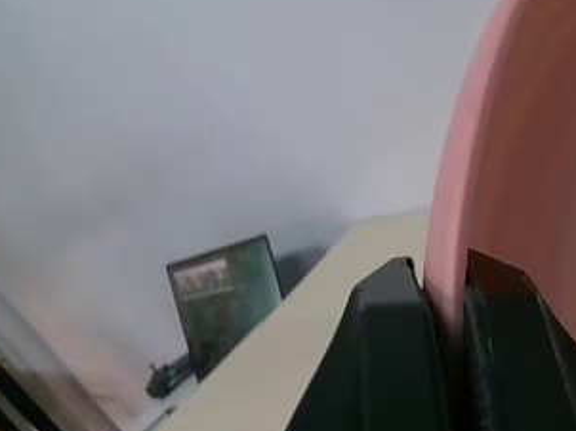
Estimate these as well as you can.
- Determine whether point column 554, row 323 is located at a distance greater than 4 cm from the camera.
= yes
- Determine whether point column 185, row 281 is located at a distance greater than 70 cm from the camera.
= yes
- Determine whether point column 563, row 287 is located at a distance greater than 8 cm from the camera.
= yes
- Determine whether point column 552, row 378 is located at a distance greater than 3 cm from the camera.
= yes
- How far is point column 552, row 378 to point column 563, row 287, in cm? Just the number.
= 5.8
